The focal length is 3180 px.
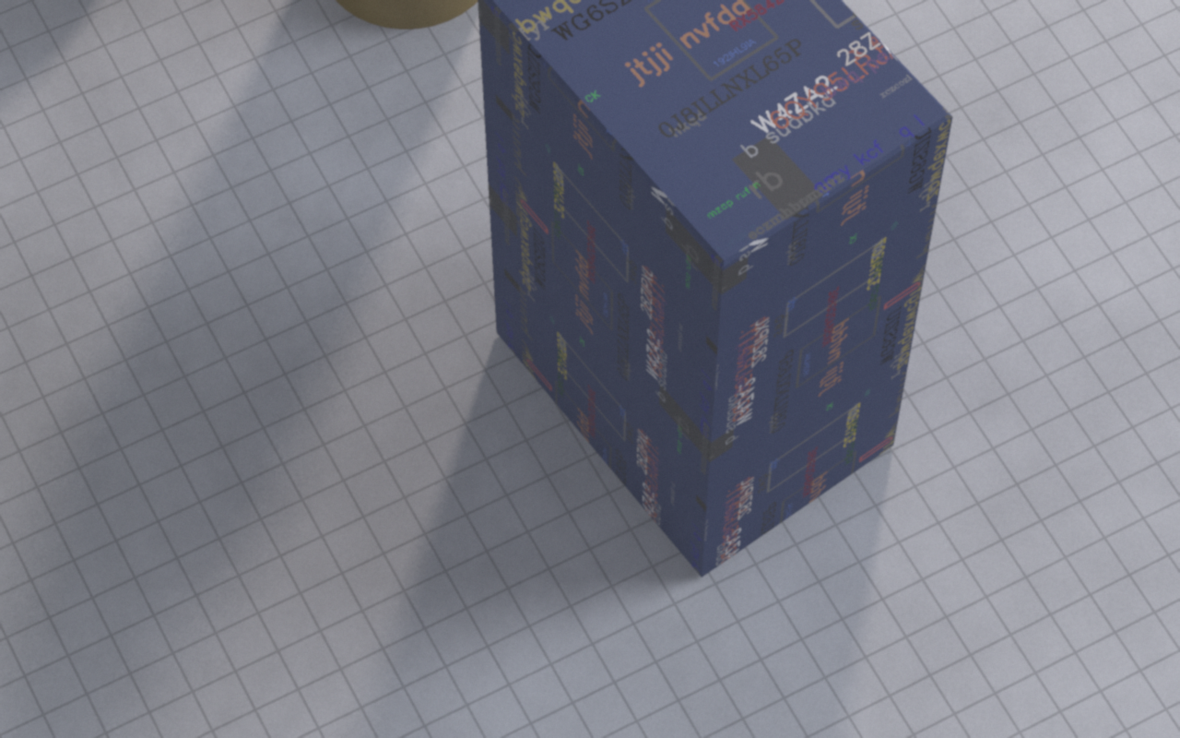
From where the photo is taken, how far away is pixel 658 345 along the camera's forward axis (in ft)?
2.40

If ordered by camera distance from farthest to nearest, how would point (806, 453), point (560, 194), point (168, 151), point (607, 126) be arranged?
point (168, 151) → point (806, 453) → point (560, 194) → point (607, 126)

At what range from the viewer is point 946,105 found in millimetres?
874

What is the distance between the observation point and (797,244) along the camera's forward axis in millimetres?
685

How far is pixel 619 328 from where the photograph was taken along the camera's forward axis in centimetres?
75.1

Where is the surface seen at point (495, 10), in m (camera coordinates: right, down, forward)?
(-0.021, -0.079, 0.700)

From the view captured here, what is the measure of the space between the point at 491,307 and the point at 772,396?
125 mm

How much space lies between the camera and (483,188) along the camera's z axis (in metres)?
0.86

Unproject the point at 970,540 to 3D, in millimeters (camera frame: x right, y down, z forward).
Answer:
(97, 44, 811)

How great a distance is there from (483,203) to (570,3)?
0.17 meters

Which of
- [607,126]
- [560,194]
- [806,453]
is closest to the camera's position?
[607,126]

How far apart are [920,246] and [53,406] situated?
240 mm

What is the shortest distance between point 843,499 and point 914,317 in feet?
0.23

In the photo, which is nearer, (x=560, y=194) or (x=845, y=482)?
(x=560, y=194)

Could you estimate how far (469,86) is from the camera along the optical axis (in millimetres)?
878

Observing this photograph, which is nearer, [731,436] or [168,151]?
[731,436]

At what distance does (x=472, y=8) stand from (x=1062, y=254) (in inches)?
7.01

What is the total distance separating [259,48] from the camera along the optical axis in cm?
88.4

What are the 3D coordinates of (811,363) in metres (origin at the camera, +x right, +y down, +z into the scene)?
(0.052, -0.001, 0.743)

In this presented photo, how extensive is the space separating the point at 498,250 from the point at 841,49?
135 millimetres

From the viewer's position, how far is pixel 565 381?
31.93 inches

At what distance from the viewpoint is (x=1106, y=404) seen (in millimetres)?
830

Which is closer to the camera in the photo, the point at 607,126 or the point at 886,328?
the point at 607,126
